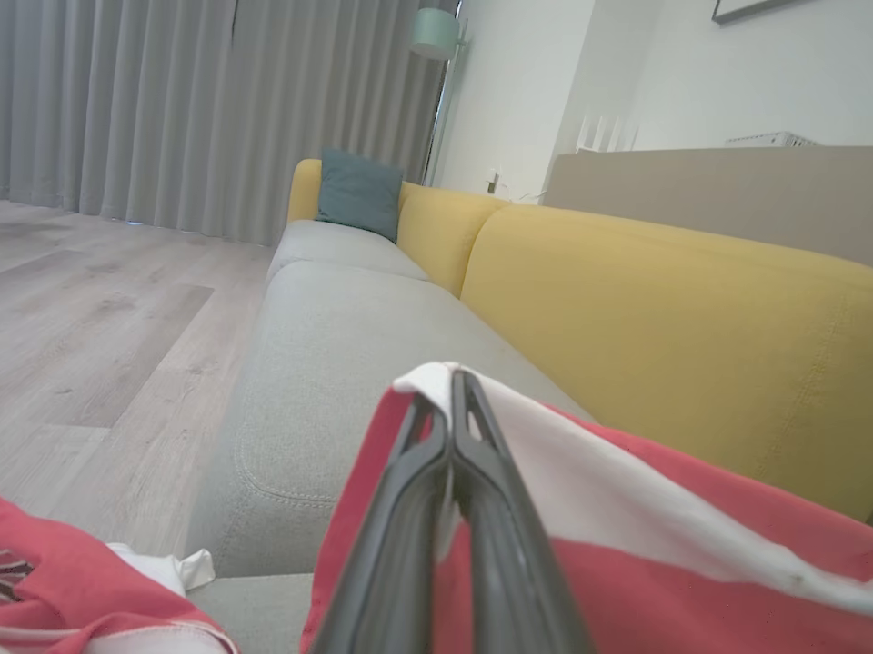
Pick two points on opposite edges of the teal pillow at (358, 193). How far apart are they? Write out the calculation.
Actual size ≈ 44.1 cm
Endpoints: (321, 183), (398, 205)
Size in the image = sqrt((398 - 321)^2 + (205 - 183)^2) = 80 px
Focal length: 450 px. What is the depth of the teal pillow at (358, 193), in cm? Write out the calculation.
Depth = focal length * actual size / size in the image = 450 * 44.1 / 80 = 248.1 cm
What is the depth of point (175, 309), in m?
1.70
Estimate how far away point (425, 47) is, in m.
2.77
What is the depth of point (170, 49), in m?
2.78
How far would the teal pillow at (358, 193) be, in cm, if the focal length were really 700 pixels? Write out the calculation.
Depth = focal length * actual size / size in the image = 700 * 44.1 / 80 = 385.9 cm
